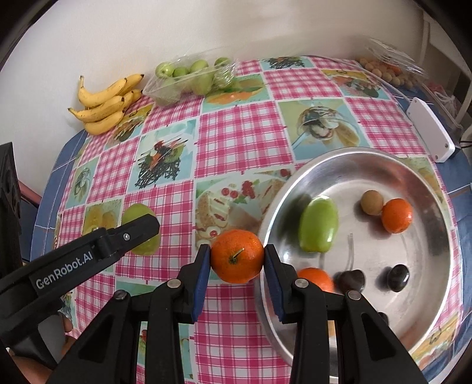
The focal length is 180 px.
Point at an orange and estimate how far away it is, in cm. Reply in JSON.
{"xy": [236, 259], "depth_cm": 11.1}
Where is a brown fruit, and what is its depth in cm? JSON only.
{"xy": [371, 200], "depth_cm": 14.3}
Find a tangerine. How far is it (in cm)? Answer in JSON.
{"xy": [315, 275], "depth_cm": 12.4}
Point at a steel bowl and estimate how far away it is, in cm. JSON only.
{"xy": [341, 175], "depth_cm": 16.8}
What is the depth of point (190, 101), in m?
0.302
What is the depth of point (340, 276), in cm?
13.2
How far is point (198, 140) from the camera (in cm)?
24.9
